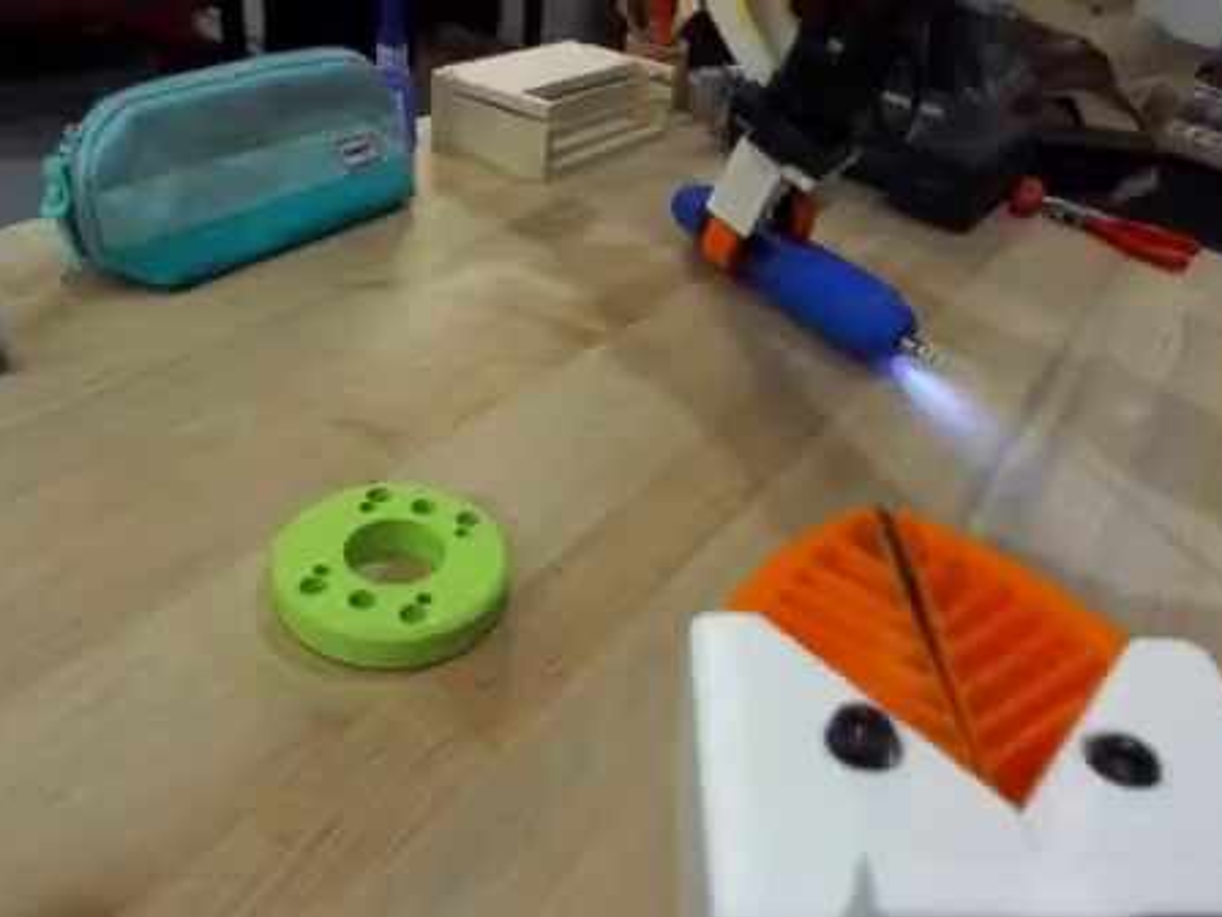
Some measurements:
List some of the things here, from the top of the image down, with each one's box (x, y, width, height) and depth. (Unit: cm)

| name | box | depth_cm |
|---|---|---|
| wooden box | [431, 41, 240, 139] | 73.0 |
| teal pencil case | [41, 49, 371, 238] | 54.9 |
| red pliers | [1009, 177, 194, 96] | 82.3 |
| green round disc | [270, 483, 237, 186] | 39.4 |

